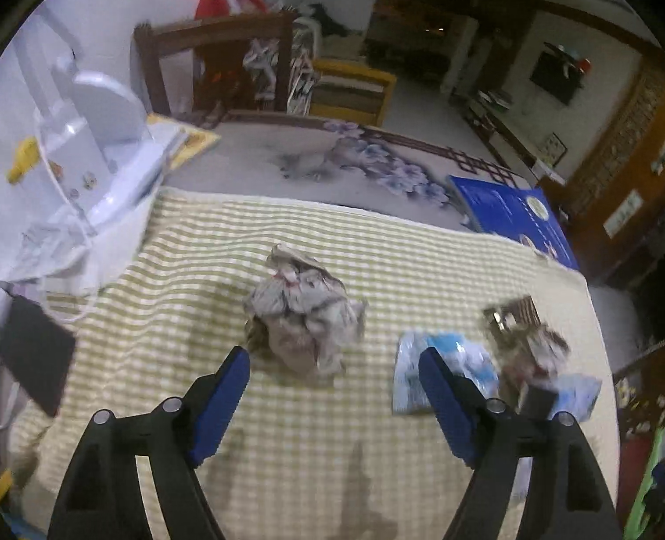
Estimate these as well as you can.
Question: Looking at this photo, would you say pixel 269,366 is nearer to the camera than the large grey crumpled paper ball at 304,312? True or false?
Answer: False

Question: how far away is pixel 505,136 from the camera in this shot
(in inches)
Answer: 86.7 in

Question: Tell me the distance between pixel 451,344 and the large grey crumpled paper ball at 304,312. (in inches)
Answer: 4.4 in

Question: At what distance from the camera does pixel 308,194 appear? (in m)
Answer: 0.301 m

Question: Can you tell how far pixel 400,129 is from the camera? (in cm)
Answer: 216.3 cm

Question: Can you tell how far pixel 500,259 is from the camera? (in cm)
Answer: 28.9 cm

